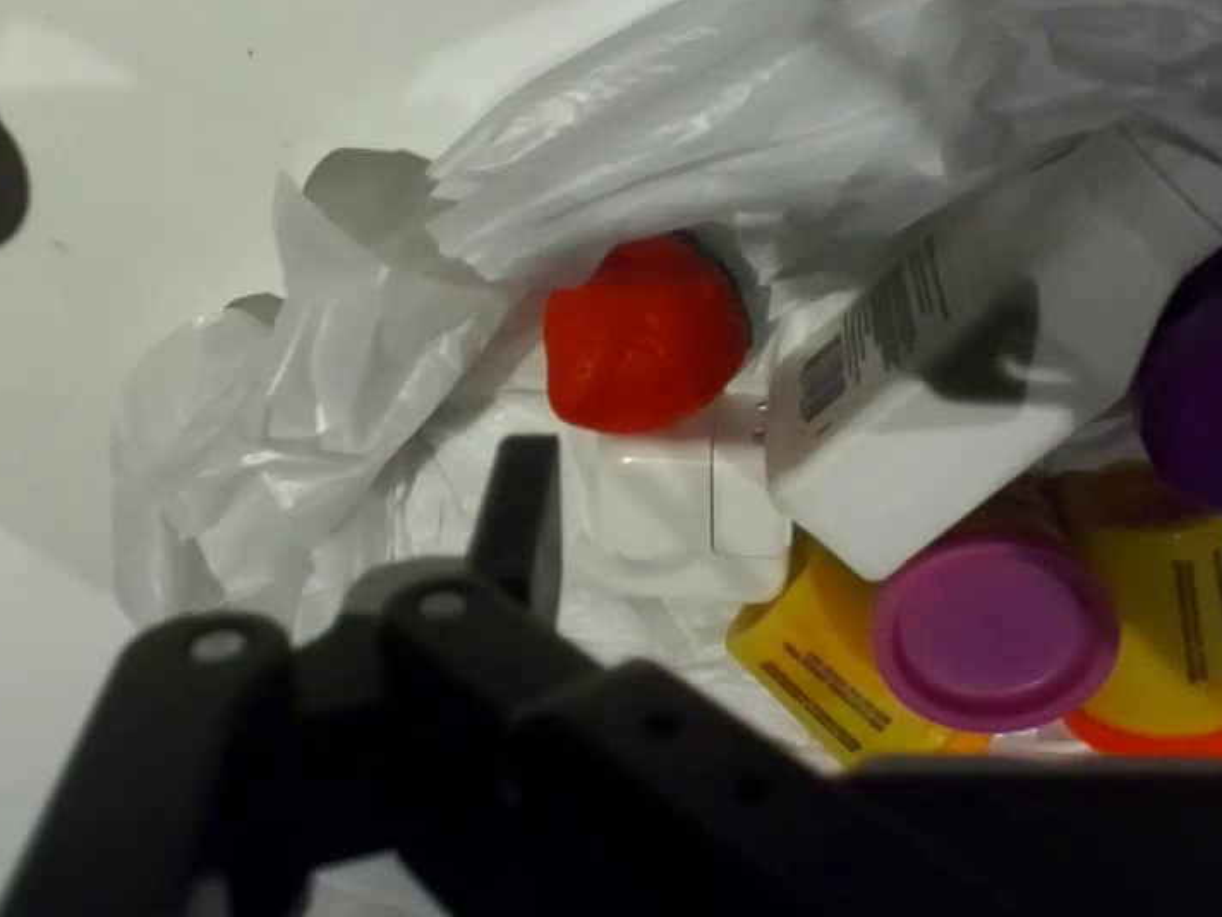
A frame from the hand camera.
distance from camera to the white bottle at x=1066, y=249? In inches, please. Answer: 9.1 inches.
How far does the white bottle at x=1066, y=249 extend at its longest? In inches, please. Answer: 4.1 inches.
